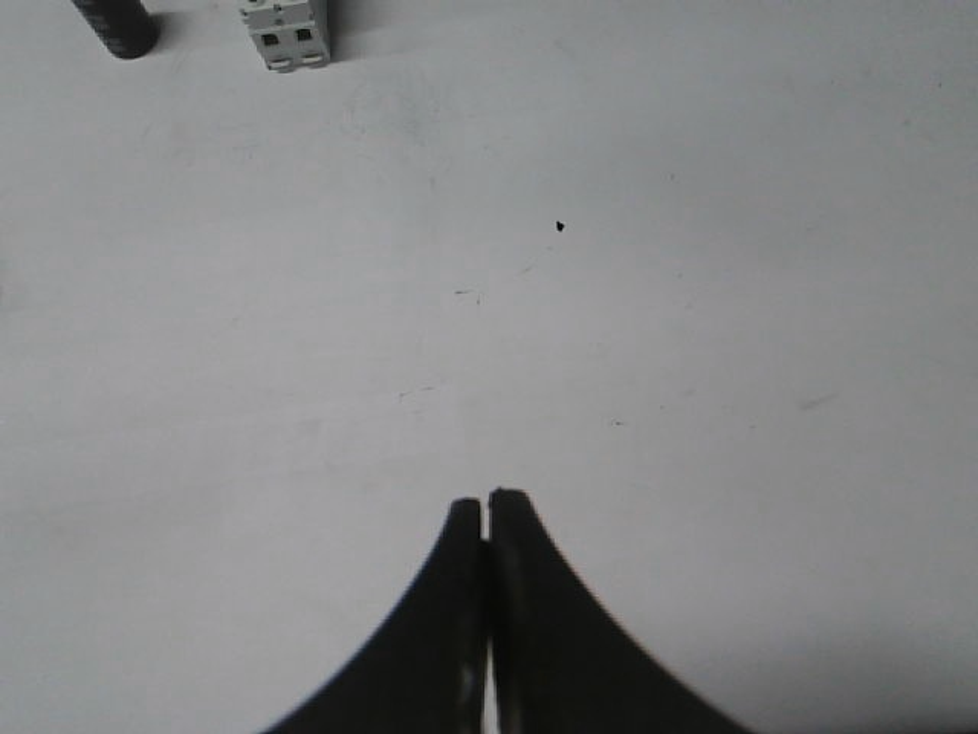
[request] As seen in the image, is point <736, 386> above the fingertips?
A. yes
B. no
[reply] A
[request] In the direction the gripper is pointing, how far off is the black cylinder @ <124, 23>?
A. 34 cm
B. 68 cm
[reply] A
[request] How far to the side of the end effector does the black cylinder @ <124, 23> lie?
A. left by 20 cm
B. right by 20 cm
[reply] A
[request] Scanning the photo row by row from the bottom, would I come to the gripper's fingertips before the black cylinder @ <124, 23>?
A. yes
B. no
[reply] A
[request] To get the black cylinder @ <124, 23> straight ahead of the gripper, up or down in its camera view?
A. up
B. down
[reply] A
